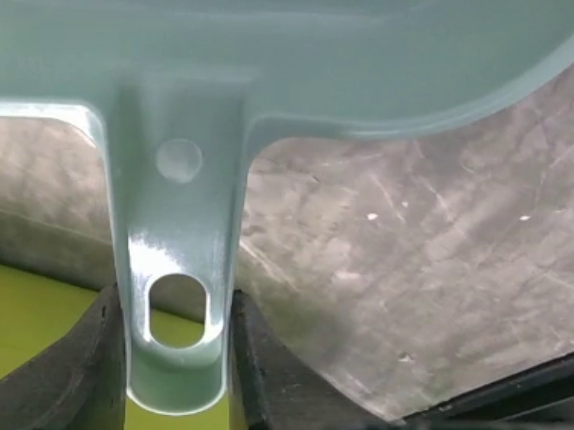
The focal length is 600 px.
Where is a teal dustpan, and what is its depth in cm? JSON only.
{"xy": [200, 12], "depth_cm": 11.7}
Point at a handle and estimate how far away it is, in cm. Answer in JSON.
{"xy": [173, 131], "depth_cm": 10.7}
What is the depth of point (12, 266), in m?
0.236
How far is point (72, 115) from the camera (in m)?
0.100
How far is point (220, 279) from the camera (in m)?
0.127
